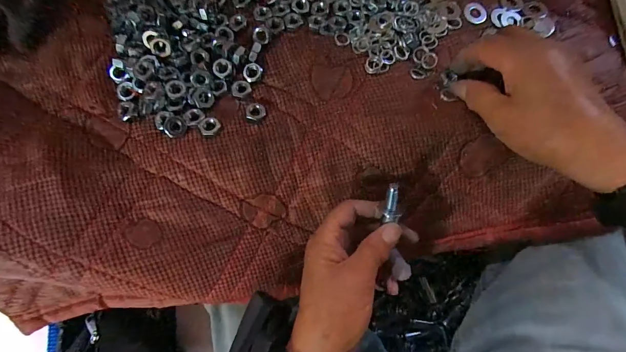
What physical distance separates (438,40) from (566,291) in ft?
0.872

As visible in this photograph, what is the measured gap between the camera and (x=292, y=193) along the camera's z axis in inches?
11.08

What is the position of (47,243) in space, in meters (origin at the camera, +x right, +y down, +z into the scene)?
(-0.191, 0.049, 0.232)

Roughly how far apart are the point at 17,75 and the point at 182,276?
219mm

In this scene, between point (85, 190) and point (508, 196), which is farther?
point (508, 196)

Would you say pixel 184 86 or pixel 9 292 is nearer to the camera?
pixel 184 86

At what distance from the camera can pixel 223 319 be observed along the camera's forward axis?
1.038 feet

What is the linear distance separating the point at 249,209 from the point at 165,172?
7.4 cm

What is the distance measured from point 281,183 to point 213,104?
0.288ft

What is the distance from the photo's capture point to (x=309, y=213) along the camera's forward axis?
287 mm

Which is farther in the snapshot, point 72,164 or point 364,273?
point 72,164

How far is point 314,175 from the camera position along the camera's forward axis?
10.95 inches

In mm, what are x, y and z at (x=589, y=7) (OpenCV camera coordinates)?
(251, -152, 291)

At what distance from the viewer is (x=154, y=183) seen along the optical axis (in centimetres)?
25.9

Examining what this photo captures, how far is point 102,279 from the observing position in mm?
237

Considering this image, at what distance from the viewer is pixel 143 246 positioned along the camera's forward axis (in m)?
0.246

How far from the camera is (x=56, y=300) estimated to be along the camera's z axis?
1.022 feet

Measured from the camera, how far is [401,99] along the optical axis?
0.276m

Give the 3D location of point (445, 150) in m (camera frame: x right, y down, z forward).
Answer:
(0.112, -0.022, 0.272)

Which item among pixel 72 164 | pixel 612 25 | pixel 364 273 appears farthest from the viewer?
pixel 612 25

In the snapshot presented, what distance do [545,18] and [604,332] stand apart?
11.35 inches

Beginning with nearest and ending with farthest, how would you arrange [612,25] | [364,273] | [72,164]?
[364,273], [72,164], [612,25]

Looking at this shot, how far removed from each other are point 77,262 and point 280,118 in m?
0.187
